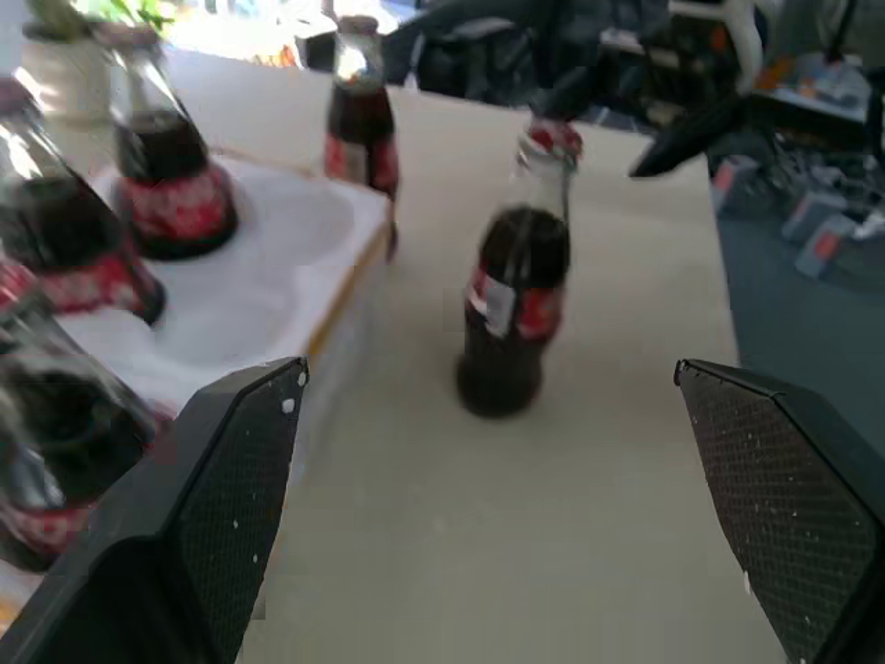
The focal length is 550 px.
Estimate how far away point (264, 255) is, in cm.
31.2
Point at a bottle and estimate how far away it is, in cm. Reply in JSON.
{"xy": [517, 282], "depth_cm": 27.5}
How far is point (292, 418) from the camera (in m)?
0.095
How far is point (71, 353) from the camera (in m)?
0.165
